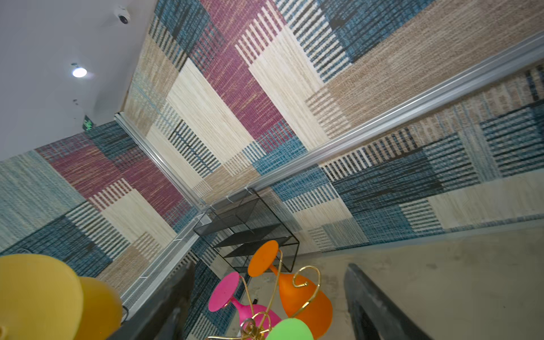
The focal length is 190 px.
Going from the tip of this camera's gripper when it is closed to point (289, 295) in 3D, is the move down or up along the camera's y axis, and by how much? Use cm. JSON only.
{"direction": "down", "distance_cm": 17.4}

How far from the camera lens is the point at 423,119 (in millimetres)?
442

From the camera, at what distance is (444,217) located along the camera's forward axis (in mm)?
531

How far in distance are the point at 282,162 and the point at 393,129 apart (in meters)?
0.327

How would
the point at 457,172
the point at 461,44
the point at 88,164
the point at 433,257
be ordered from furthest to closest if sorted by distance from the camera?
1. the point at 88,164
2. the point at 433,257
3. the point at 457,172
4. the point at 461,44

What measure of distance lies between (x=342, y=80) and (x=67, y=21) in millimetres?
2277

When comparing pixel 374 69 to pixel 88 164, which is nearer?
pixel 374 69

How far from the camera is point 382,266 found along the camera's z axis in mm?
569

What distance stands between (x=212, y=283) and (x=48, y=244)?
591 millimetres

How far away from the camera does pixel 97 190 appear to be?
0.722 m

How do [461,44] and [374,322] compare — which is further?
[461,44]

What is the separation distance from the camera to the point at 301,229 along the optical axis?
79.2 centimetres

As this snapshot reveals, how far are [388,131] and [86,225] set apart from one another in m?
0.994

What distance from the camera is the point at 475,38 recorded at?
0.346 meters

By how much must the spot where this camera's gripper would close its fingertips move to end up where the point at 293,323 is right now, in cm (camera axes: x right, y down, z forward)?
(3.0, 11.6, 12.4)

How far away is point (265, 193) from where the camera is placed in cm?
77.3

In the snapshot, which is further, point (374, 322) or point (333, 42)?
point (333, 42)

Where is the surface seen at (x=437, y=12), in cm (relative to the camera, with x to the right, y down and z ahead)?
(30.6, -26.3, 34.5)

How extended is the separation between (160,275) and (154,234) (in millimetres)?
171

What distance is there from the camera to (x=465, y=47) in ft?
1.167

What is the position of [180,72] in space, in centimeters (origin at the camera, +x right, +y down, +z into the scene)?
(-28.3, -28.3, 60.9)

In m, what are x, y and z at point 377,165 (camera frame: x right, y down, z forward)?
(0.307, -0.005, 0.538)

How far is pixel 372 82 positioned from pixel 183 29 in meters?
0.513

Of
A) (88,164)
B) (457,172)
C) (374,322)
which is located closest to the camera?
(374,322)

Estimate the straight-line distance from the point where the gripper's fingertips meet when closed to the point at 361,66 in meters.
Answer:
0.474

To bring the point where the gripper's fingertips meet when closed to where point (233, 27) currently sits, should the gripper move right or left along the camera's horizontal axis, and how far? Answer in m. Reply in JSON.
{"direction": "left", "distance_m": 0.089}

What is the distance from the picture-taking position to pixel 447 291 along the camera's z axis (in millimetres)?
432
